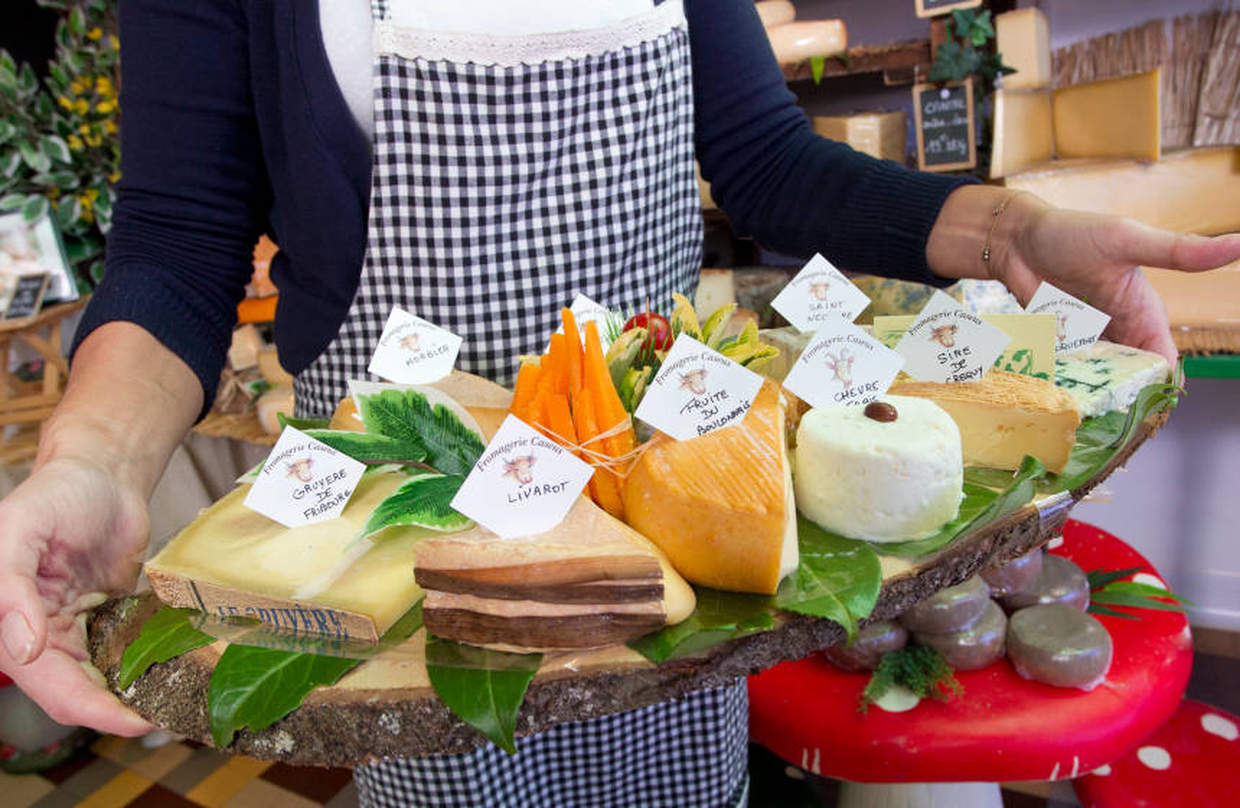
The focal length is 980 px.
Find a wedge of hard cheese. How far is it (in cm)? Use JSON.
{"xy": [293, 566], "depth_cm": 60.2}
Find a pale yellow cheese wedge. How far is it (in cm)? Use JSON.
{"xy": [1005, 419], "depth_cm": 69.0}
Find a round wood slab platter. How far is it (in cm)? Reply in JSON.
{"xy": [558, 687], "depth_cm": 52.4}
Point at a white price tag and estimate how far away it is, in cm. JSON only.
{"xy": [522, 482], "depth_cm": 57.4}
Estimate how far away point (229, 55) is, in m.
0.73
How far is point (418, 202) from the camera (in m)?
0.74
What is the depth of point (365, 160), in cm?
74.7
